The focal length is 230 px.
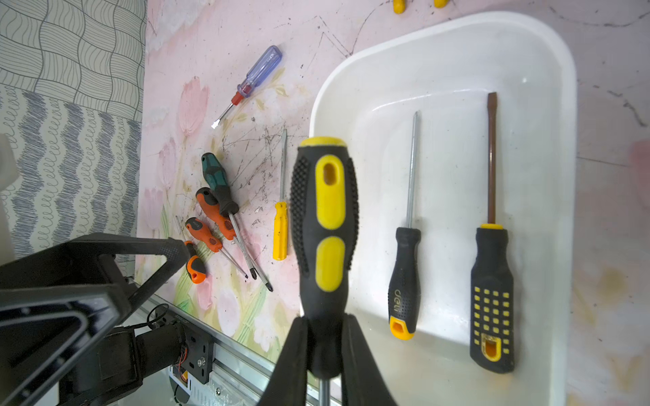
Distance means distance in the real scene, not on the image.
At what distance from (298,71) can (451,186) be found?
233 mm

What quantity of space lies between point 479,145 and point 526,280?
3.88 inches

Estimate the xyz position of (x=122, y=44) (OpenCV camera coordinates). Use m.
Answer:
(-0.522, -0.374, 0.592)

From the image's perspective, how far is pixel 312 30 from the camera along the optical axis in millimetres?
292

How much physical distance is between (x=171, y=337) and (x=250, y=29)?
504 millimetres

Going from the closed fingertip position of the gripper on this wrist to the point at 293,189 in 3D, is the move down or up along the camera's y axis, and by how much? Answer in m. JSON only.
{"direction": "up", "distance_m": 0.054}

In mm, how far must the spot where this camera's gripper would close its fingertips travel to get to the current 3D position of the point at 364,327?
155

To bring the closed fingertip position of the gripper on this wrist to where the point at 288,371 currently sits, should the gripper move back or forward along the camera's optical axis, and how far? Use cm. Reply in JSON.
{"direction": "back", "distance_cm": 3.0}

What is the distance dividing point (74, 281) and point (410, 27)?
0.343 meters

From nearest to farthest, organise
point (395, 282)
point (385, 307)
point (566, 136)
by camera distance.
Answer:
point (566, 136) < point (395, 282) < point (385, 307)

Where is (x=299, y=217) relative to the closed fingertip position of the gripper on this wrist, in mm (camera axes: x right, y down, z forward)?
(-8, -44, -16)

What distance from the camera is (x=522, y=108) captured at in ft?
0.549

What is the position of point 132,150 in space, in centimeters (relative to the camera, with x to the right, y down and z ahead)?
(-50.8, -11.9, 60.9)

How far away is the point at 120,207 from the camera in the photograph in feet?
1.937

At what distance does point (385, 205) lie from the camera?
22.8cm

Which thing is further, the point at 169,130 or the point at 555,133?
the point at 169,130

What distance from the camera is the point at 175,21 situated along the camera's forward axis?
1.670 ft

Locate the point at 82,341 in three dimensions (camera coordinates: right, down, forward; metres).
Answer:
(-0.108, 0.061, 0.103)

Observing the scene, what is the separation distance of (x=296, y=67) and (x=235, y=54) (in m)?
0.147

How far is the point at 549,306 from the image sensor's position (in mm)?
117

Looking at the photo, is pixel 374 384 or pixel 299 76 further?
pixel 299 76

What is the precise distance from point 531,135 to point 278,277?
29.0 centimetres

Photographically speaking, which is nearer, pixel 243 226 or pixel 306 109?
pixel 306 109

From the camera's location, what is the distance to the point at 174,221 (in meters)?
0.475

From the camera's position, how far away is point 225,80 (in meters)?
0.393

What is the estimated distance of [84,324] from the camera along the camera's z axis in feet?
0.328

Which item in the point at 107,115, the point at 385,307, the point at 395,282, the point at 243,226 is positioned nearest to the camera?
the point at 395,282
